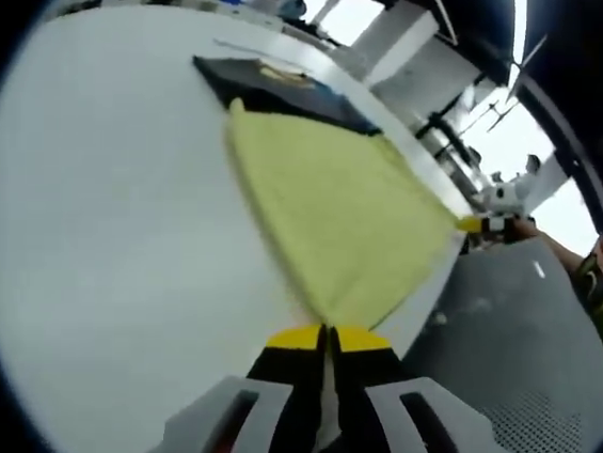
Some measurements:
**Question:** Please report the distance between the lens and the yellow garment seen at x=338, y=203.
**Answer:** 21 cm

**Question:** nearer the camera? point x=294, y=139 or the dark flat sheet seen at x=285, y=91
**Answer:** point x=294, y=139

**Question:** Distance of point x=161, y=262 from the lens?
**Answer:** 10 cm

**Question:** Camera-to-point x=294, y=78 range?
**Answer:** 37 cm

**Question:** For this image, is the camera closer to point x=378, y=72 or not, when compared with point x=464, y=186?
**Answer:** no

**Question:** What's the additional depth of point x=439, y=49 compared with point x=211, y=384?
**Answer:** 293 cm

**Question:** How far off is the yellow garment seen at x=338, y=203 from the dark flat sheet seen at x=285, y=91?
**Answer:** 21 cm

